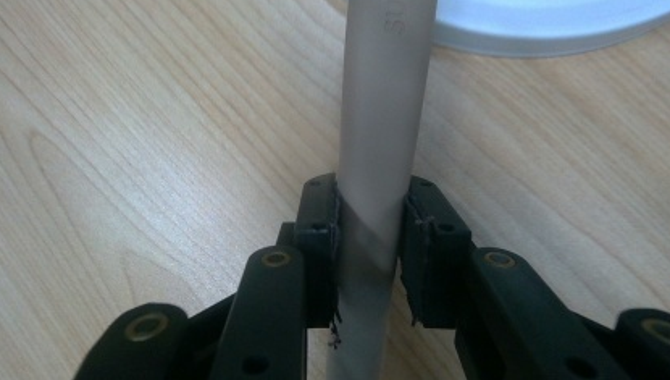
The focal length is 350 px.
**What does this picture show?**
A black two-fingered gripper is closed around a pale grey cylindrical rod above a light wood-grain surface.

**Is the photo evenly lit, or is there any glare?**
There is a soft patch of glare on the left side of the surface.

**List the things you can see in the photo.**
A black gripper, a pale grey rod, a light wood-grain surface and part of a round whitish-blue object.

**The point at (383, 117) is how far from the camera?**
0.073m

